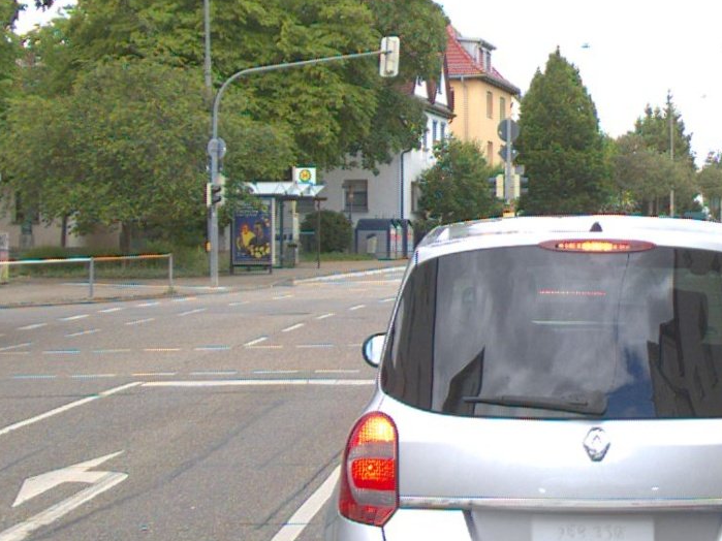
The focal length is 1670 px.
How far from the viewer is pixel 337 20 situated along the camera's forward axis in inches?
2559

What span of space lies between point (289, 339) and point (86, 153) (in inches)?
1106

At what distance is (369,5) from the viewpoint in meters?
67.6

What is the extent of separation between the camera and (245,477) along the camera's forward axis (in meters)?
10.7

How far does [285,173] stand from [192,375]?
43027 mm

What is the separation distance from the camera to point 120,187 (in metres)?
50.7

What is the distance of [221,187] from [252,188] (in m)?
4.51

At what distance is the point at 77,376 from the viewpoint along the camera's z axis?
19777mm

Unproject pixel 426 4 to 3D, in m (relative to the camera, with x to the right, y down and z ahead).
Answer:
(2.77, -10.89, 71.77)

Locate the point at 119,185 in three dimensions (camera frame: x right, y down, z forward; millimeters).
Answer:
(-7029, -2391, 50635)

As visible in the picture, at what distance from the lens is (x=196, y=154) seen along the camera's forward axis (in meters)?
51.0

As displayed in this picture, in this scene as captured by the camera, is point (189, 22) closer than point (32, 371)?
No

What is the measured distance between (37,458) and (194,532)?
3672 mm

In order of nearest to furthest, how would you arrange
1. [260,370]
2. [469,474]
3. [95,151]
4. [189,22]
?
1. [469,474]
2. [260,370]
3. [95,151]
4. [189,22]

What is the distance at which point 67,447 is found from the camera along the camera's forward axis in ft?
41.8

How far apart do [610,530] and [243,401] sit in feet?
36.8

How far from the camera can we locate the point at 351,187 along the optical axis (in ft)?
243

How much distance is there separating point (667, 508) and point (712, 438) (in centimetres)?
24

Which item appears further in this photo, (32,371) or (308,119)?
(308,119)

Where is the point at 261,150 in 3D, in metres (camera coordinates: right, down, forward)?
(-3.04, -3.57, 52.82)

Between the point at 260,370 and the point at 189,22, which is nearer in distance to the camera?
the point at 260,370

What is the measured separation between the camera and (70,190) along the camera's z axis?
165 feet

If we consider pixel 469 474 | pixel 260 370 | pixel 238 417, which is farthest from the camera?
pixel 260 370
